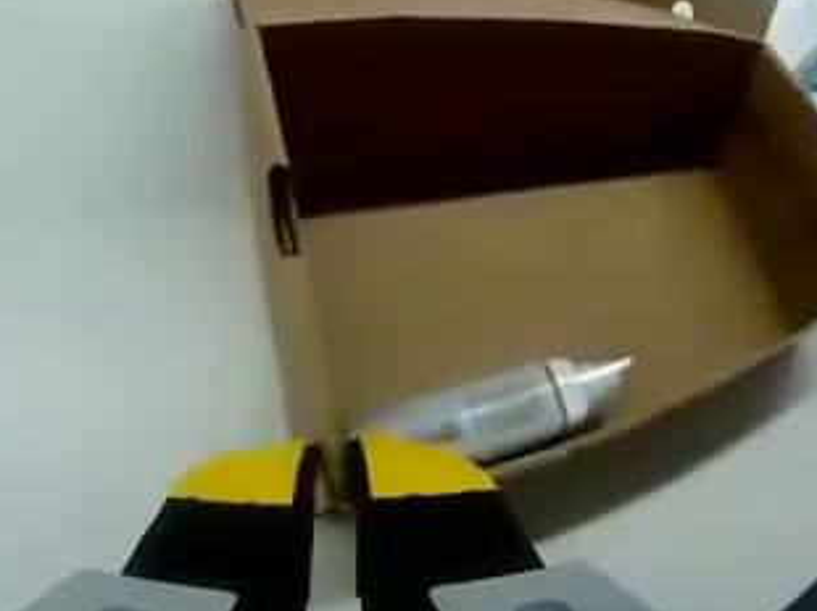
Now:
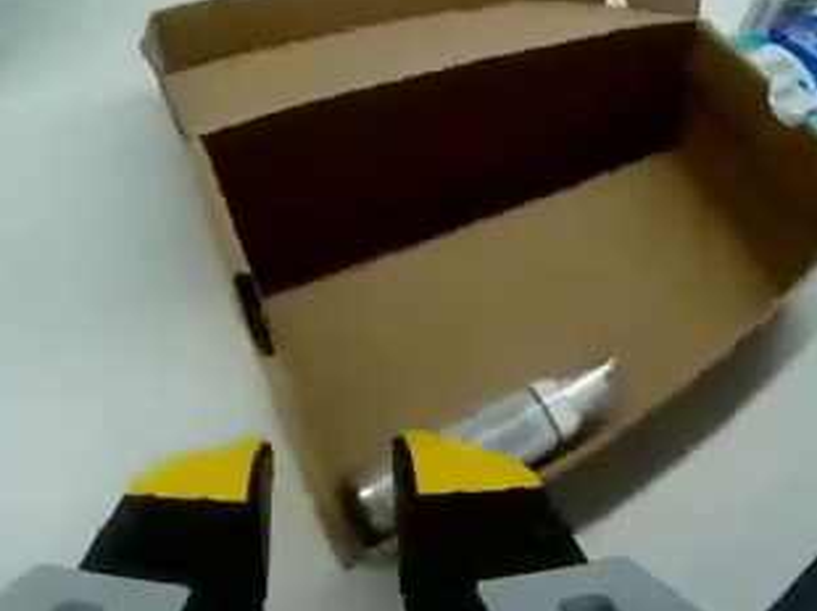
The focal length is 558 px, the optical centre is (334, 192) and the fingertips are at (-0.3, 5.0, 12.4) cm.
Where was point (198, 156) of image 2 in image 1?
[252, 50]
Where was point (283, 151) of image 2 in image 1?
[339, 63]
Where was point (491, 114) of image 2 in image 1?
[549, 82]
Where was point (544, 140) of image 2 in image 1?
[592, 125]
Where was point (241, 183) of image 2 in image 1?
[291, 83]
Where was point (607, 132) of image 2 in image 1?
[653, 136]
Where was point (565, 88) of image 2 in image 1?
[625, 75]
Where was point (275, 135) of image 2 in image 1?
[334, 45]
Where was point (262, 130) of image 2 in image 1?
[322, 36]
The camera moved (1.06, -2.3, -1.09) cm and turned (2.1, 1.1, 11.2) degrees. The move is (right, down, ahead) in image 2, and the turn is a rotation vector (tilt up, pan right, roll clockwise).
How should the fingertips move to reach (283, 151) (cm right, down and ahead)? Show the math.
In image 1: (339, 63)
Lens distortion: small
With the camera's turn undone = (339, 63) rotated by (-2.1, -1.1, -11.2) degrees = (305, 87)
Parallax in y = 87 - 151 = -64 px
Pixels from centre = 87 - 192 = -105 px
Depth = (focal length × move down - pixels from centre × move ahead) / parallax = (558 × (-2.3) - (-105) × (-1.09)) / (-64) = (-1283.4 - 114.45) / (-64) = -1397.85 / (-64) = 21.8 cm
Right of the camera = (x - centre x) × depth / focal length = (283 - 334) × 21.8 / 558 = -2.0 cm
Down from the camera = (y - centre y) × depth / focal length = (151 - 192) × 21.8 / 558 = -1.6 cm
Offset = (right, down, depth) - fingertips = (-2.0, -1.6, 21.8) - (-0.3, 5.0, 12.4) = (-1.7, -6.6, 9.4) cm
Would closing now pinch that exact spot? no
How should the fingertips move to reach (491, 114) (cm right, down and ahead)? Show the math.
In image 1: (549, 82)
Lens distortion: too large to triangulate
Depth ≈ 25.5 cm
Right of the camera ≈ 7.4 cm
Down from the camera ≈ -3.7 cm
Offset = (right, down, depth) - fingertips = (7.4, -3.7, 25.5) - (-0.3, 5.0, 12.4) = (7.7, -8.7, 13.1) cm
Would closing now pinch that exact spot? no
